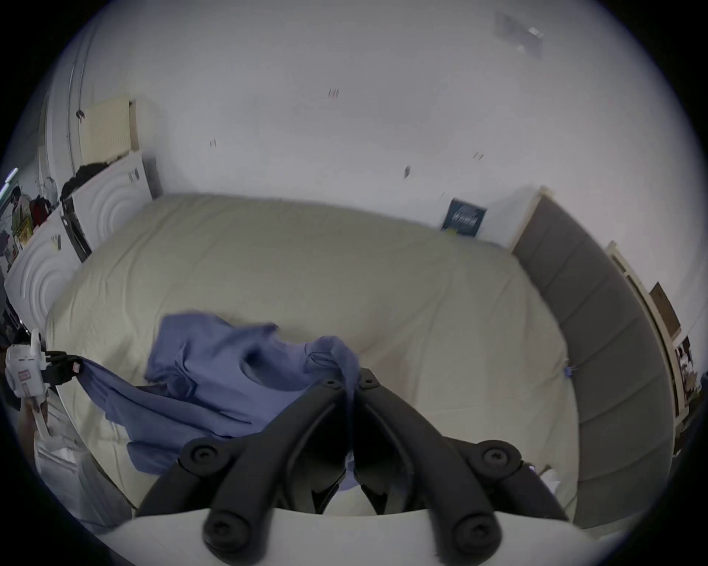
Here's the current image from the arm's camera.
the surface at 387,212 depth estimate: 36in.
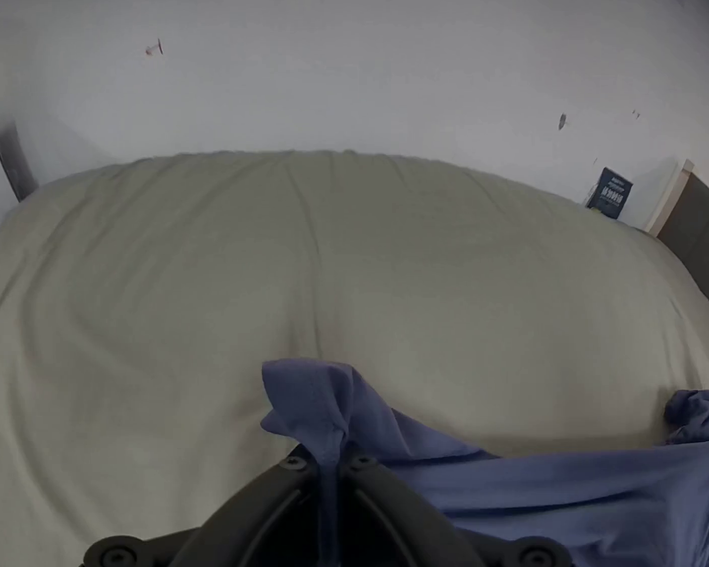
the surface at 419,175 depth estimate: 20in.
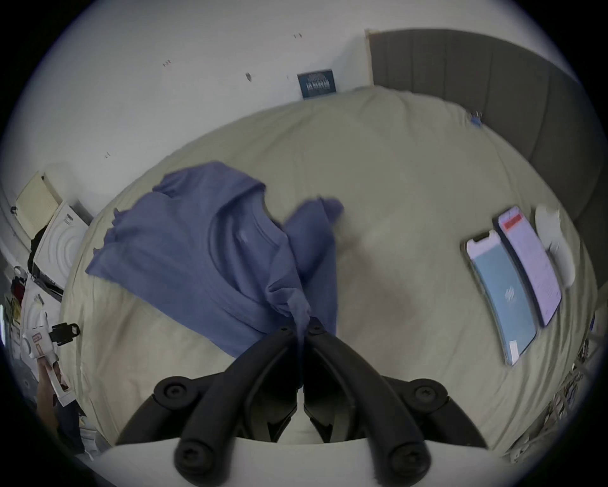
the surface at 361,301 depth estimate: 6in.
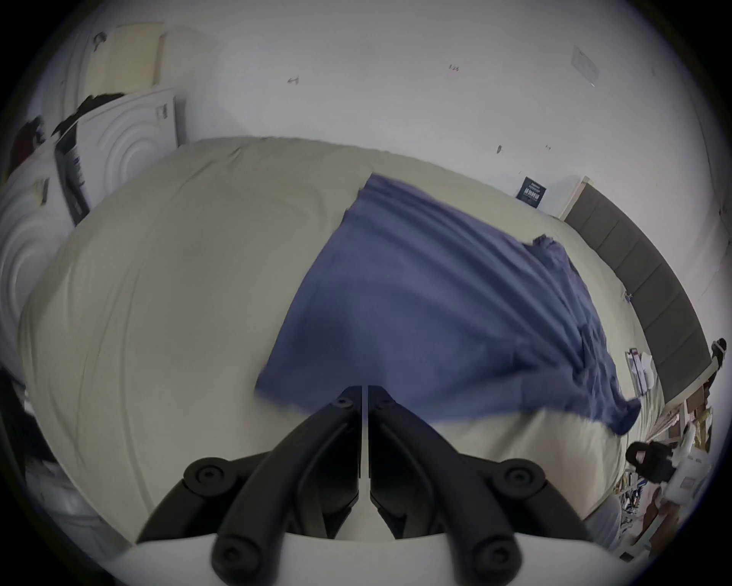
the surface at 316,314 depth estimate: 8in.
